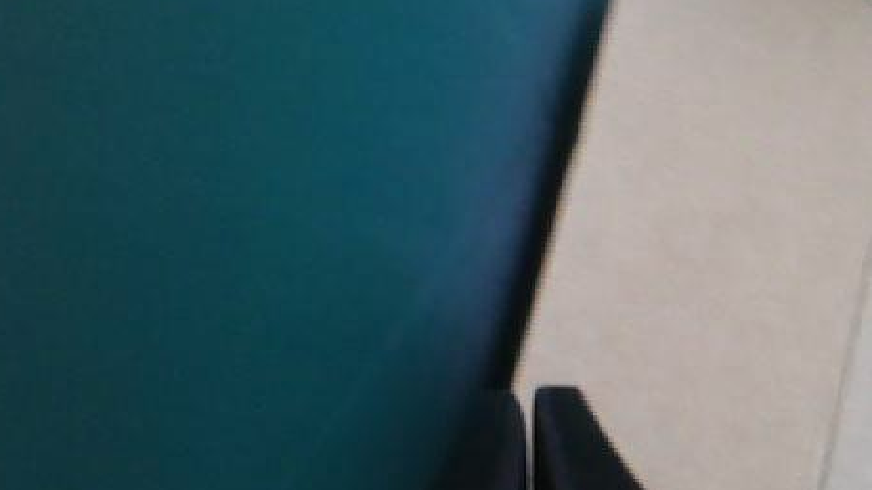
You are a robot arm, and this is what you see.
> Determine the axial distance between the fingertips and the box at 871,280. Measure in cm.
Still 14.9 cm.
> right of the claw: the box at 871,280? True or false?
true
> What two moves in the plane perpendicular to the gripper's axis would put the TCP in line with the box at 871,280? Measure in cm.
It's 10.2 cm to the right and 4.4 cm down in the gripper's frame.
